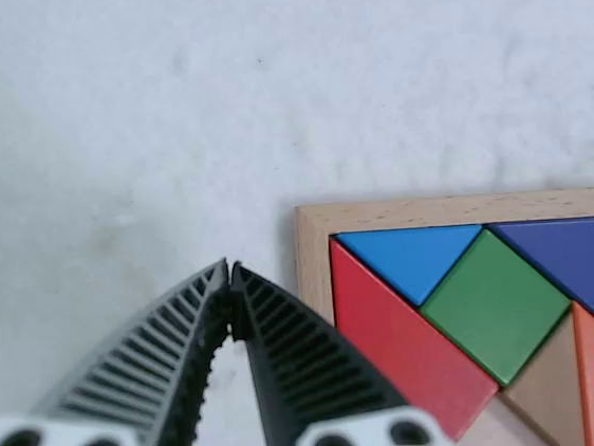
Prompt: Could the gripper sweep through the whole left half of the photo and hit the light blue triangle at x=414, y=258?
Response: No

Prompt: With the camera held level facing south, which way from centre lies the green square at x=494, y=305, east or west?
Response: West

